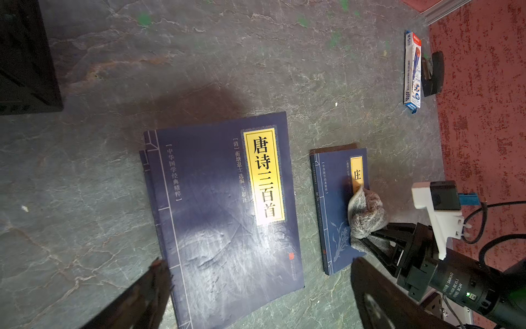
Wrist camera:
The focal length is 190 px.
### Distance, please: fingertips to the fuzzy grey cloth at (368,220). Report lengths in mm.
260 millimeters

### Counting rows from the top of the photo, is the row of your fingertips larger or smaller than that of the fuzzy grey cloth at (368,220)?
Larger

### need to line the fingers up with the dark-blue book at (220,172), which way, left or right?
Left

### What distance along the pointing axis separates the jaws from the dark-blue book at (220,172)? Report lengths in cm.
9.3 centimeters

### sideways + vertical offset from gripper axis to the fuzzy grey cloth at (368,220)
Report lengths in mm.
169 millimeters right / 118 millimeters down

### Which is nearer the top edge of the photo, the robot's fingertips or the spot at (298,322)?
The robot's fingertips

